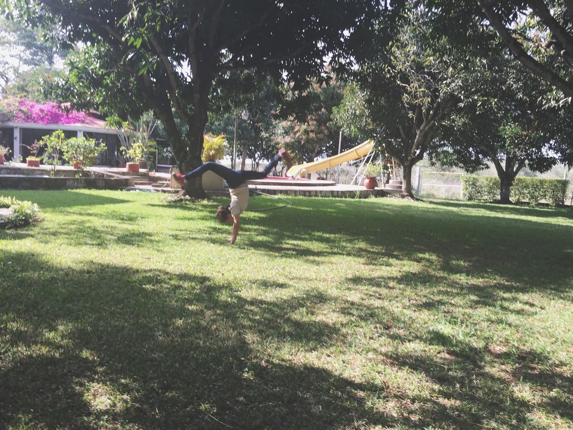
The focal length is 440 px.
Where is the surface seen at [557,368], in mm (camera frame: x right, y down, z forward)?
(1996, 1131, 3252)

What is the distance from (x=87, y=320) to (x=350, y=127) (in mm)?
18414

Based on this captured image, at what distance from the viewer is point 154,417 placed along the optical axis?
239 cm

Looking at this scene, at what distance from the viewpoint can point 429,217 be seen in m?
13.0

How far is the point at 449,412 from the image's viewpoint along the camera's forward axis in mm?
2592

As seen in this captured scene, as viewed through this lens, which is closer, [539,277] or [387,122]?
[539,277]

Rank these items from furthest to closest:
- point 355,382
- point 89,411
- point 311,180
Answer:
point 311,180 → point 355,382 → point 89,411

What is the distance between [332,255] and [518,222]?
8.70 metres

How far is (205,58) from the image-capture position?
12023 mm

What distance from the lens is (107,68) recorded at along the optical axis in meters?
12.0

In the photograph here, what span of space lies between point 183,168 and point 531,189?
20449 millimetres

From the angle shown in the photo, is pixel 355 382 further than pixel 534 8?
No

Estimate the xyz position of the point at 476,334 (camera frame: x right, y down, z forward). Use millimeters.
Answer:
(1658, 1042, 3838)

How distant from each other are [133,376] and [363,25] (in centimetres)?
963

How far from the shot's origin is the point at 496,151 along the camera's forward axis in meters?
23.6

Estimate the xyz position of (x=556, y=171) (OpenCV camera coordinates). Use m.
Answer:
(28.75, -4.65, 47.00)

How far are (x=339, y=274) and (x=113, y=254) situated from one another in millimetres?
3069

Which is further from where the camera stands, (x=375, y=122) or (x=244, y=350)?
(x=375, y=122)

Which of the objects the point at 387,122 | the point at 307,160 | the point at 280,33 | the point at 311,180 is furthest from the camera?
the point at 307,160

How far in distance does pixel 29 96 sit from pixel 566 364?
33.8m

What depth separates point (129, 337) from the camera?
338cm

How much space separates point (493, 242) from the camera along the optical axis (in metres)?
8.77

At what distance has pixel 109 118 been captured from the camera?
14664 millimetres
